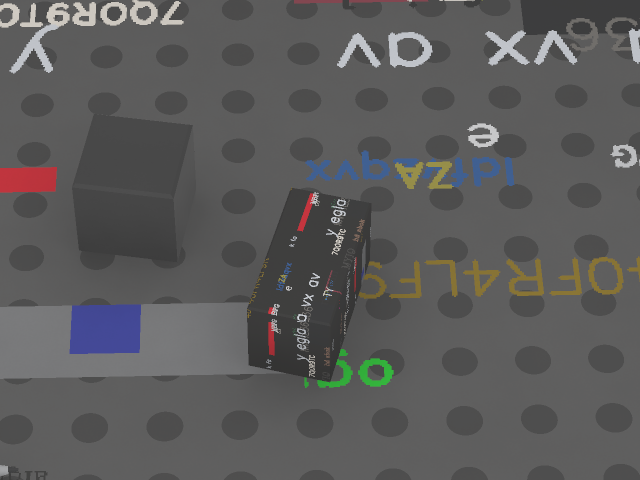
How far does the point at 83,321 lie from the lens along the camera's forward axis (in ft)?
3.34

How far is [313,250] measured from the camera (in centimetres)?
99.3

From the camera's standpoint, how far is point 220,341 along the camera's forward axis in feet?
3.32

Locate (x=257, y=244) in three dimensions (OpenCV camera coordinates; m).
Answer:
(-0.027, 0.002, 1.046)

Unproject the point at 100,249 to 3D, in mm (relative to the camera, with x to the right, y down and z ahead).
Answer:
(-95, 4, 1039)

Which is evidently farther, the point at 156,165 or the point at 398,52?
the point at 398,52

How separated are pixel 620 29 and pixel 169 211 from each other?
10.04 inches

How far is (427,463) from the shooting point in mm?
970

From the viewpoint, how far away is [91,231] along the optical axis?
1.03 metres

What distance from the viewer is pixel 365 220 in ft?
3.30

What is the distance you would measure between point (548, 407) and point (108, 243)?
0.20m

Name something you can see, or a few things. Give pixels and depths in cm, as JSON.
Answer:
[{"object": "block", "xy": [134, 187], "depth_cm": 100.9}]

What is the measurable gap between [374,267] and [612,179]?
0.391 feet

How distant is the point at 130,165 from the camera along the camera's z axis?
1018mm

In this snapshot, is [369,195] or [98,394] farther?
[369,195]

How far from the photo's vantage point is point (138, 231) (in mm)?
1026

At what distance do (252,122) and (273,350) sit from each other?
5.71 inches
